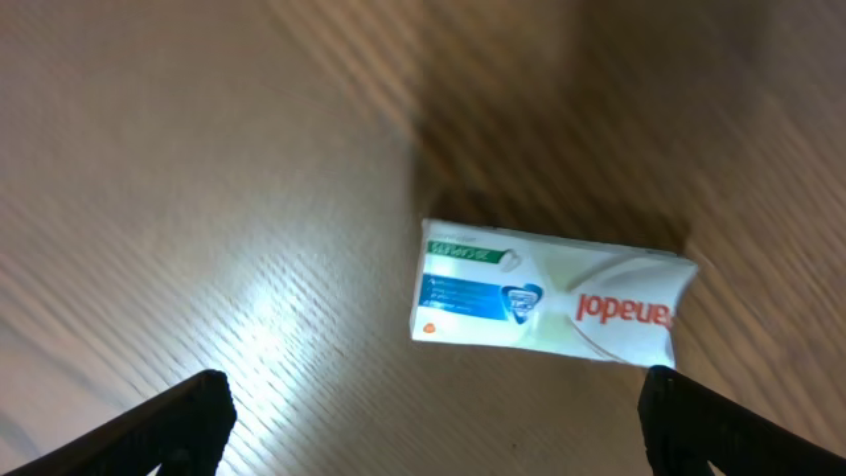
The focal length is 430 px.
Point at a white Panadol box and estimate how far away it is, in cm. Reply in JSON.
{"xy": [530, 291], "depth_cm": 17.7}
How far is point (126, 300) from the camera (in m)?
0.203
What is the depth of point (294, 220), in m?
0.200
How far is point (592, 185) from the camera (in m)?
0.202
